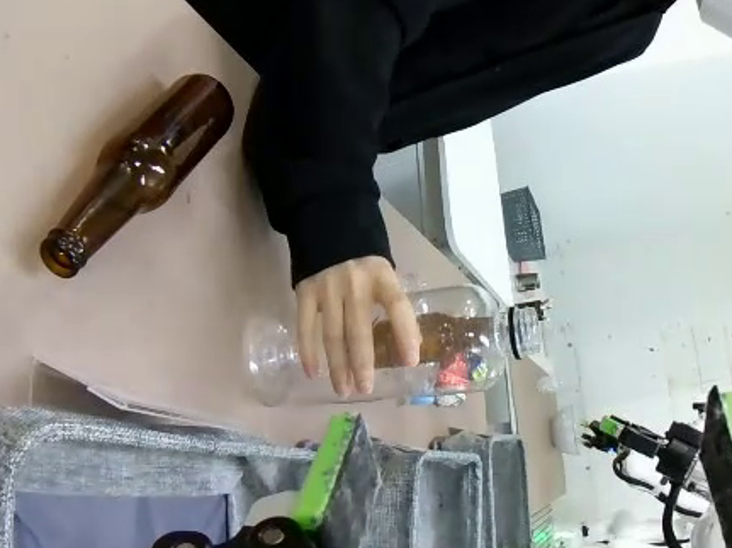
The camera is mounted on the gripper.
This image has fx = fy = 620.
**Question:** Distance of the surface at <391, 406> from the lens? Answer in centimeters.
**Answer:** The surface at <391, 406> sits about 76.3 centimeters away.

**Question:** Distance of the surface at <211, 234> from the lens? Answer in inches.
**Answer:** The camera is 19.0 inches from the surface at <211, 234>.

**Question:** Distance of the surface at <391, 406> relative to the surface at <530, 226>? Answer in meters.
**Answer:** About 1.606 meters apart.

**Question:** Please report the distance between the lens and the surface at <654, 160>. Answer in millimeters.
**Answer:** 2960 millimeters.

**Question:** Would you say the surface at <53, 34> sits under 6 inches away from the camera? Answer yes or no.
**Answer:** No.

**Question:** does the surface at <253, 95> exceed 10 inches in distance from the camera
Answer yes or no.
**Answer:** Yes.

